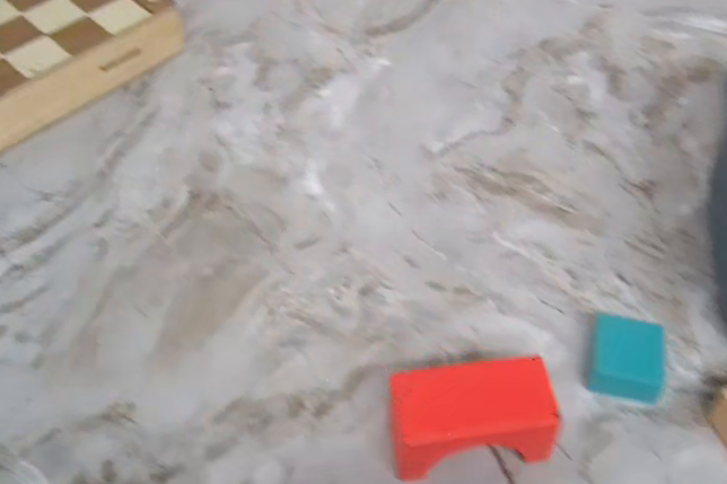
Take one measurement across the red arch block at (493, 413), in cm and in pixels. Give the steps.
True size ≈ 5.9 cm
Endpoints: (393, 428), (557, 404)
Size in the image = √((557 - 393)² + (428 - 404)²) = 166 px
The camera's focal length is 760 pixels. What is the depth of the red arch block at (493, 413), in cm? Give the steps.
Distance = focal length × true size / size in the image = 760 × 5.9 / 166 = 27.0 cm
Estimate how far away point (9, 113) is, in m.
0.37
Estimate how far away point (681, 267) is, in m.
0.35
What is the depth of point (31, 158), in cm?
37.9
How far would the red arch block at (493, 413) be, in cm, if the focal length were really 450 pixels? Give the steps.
Distance = focal length × true size / size in the image = 450 × 5.9 / 166 = 16.0 cm
